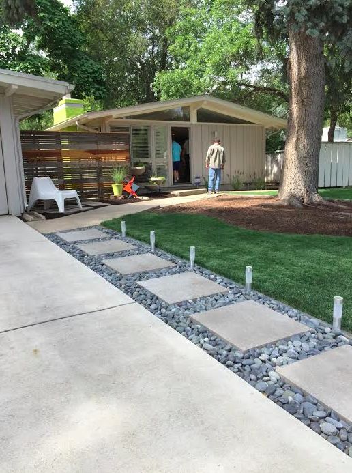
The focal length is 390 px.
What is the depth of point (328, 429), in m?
1.764
